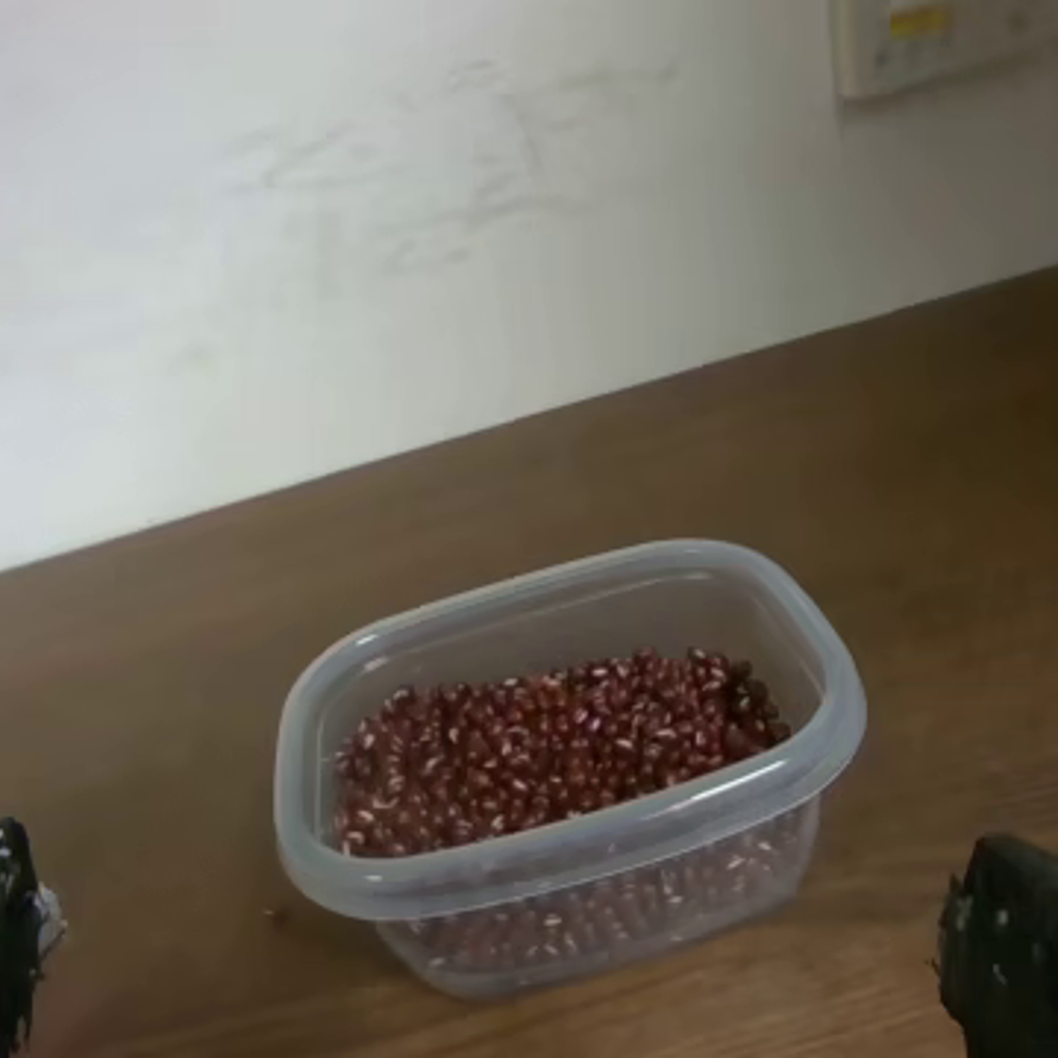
Determine the physical width of the bowl at x=530, y=909.
about 6 in
What's the z-distance of the bowl at x=530, y=909 from the camera?
about 10 in
